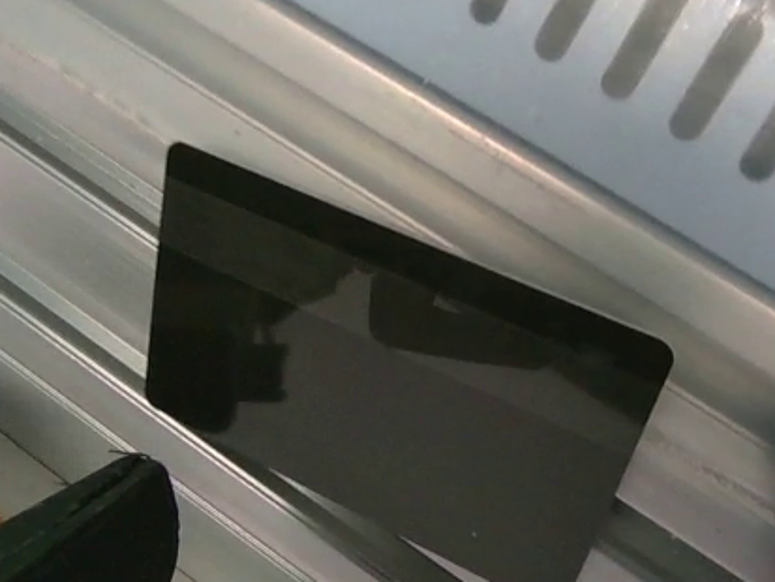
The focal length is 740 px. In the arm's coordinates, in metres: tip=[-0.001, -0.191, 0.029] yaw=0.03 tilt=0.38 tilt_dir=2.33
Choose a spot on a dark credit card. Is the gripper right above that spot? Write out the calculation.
Dark credit card: at (402, 398)
Going straight down, the gripper lands at: (519, 437)
Offset right in the image ≈ -0.021 m
Offset up in the image ≈ 0.004 m
Image right, in the arm's axes = (cos(yaw), sin(yaw)) = (cos(0.03), sin(0.03)) = (1.000, 0.030)
Image up, in the arm's axes = (-sin(yaw), cos(yaw)) = (-0.030, 1.000)
Move = offset right · image right + offset up · image up = -0.021 · (1.000, 0.030) + 0.004 · (-0.030, 1.000) = (-0.021, 0.003) m
Goal = tip + move = (-0.001, -0.191) + (-0.021, 0.003) = (-0.022, -0.188) m
Length of the move = √((-0.021)² + 0.003²) = 0.021 m
Lined up (within 0.02 m)? 0.021 ≥ 0.02, so no
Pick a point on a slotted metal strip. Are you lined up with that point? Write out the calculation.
Slotted metal strip: at (676, 79)
Going straight down, the gripper lands at: (519, 437)
Offset right in the image ≈ 0.021 m
Offset up in the image ≈ 0.054 m
Image right, in the arm's axes = (cos(yaw), sin(yaw)) = (cos(0.03), sin(0.03)) = (1.000, 0.030)
Image up, in the arm's axes = (-sin(yaw), cos(yaw)) = (-0.030, 1.000)
Move = offset right · image right + offset up · image up = 0.021 · (1.000, 0.030) + 0.054 · (-0.030, 1.000) = (0.019, 0.055) m
Goal = tip + move = (-0.001, -0.191) + (0.019, 0.055) = (0.018, -0.136) m
Length of the move = √(0.019² + 0.055²) = 0.058 m
Lined up (within 0.02 m)? 0.058 ≥ 0.02, so no
